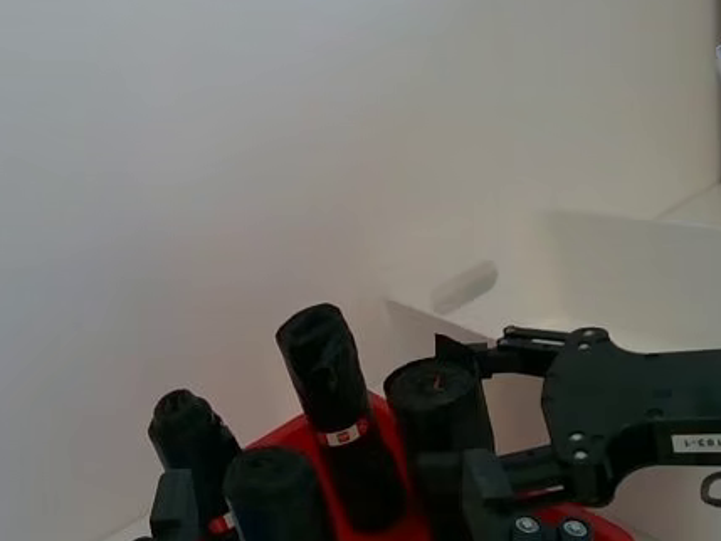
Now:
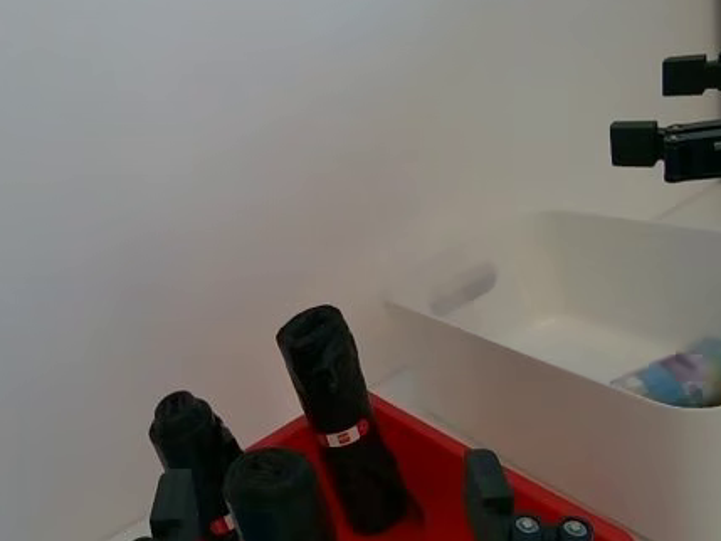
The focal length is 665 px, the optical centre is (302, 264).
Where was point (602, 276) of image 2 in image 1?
[603, 274]
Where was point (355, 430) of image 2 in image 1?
[354, 429]
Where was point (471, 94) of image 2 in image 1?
[472, 92]
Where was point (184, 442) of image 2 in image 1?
[183, 440]
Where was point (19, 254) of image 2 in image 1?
[18, 252]
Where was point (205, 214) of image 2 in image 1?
[205, 211]
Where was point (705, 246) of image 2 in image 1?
[707, 243]
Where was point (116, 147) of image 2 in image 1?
[116, 144]
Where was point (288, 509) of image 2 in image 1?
[287, 508]
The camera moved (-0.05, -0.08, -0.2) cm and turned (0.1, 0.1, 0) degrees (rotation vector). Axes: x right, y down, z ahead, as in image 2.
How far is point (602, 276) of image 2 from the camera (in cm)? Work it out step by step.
Same point in image 1: (603, 274)
Lens distortion: small
With the camera's turn undone = (603, 274) rotated by (-0.1, -0.1, 0) degrees = (602, 275)
Shift in y = 275 - 276 = -1 px, too small to triangulate
Depth by eye ≈ 57.5 cm
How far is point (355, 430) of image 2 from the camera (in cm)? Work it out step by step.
Same point in image 1: (354, 429)
Lens distortion: small
With the camera's turn undone = (354, 429) rotated by (-0.1, -0.1, 0) degrees = (353, 430)
Shift in x = 353 - 355 = -2 px, too small to triangulate
Depth by eye ≈ 41.7 cm
